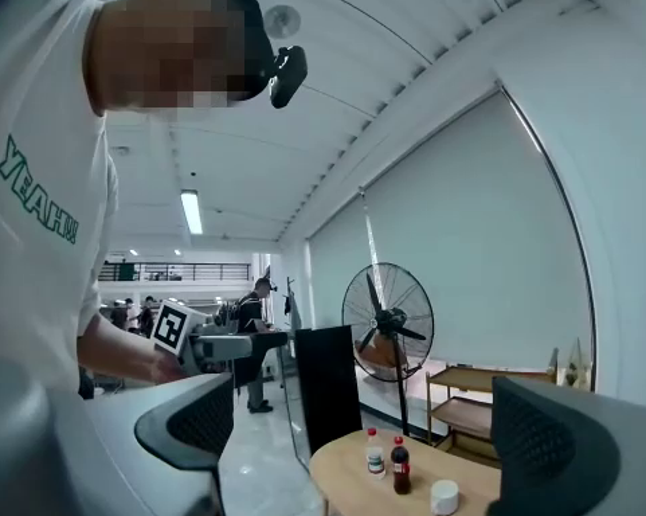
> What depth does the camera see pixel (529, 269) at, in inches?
32.5 inches.
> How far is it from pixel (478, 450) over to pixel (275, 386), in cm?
310.1 centimetres.
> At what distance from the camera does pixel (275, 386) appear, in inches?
119.9 inches.
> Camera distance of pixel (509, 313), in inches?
35.6 inches.
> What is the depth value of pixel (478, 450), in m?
0.685 metres.
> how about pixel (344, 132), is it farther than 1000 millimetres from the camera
Yes.
